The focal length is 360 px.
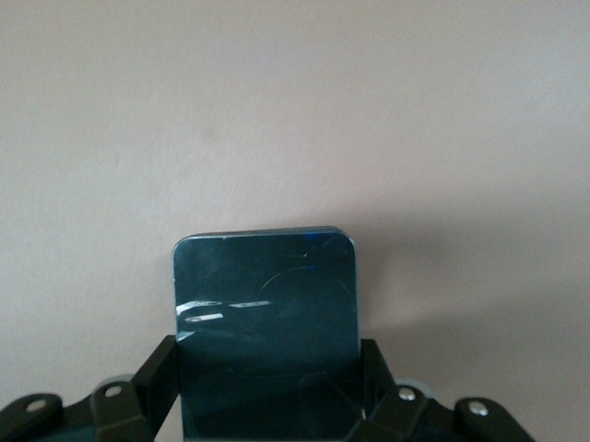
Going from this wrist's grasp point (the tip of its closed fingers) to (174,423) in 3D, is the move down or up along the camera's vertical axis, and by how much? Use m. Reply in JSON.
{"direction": "down", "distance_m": 0.038}

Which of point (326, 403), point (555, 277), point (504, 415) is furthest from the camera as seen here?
point (555, 277)

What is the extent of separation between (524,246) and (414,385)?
0.271 ft

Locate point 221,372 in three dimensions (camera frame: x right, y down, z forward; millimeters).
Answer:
(-30, 60, 143)

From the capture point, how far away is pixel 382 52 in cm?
16.7

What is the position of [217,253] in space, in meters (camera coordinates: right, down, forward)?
(-0.032, 0.013, 0.144)

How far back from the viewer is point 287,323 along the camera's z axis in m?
0.142

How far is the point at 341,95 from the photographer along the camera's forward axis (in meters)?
0.168

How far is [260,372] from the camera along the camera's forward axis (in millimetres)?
142

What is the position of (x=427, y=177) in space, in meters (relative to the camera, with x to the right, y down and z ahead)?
(0.061, -0.021, 0.166)

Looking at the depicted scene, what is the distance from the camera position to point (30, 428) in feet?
0.308

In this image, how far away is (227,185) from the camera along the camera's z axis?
6.74 inches

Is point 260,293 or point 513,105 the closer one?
point 260,293

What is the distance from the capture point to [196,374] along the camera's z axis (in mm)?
142

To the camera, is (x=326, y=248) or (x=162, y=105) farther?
(x=162, y=105)

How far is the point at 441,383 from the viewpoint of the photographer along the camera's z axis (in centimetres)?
16.7

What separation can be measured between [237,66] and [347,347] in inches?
5.38

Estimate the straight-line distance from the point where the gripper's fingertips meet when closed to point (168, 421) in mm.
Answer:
64

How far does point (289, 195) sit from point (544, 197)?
118mm

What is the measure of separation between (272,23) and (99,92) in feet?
0.299

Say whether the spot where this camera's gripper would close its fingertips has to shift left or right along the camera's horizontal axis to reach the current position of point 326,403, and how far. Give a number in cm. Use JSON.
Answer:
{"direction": "right", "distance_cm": 2.3}

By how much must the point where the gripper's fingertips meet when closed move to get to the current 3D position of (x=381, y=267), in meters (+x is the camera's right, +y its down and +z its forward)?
(0.050, -0.039, 0.004)

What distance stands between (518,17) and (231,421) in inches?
8.58

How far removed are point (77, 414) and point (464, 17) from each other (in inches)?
8.58

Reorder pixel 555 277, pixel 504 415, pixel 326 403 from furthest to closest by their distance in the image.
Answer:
pixel 555 277 > pixel 326 403 > pixel 504 415

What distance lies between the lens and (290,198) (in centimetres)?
17.0

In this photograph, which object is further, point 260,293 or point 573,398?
point 573,398
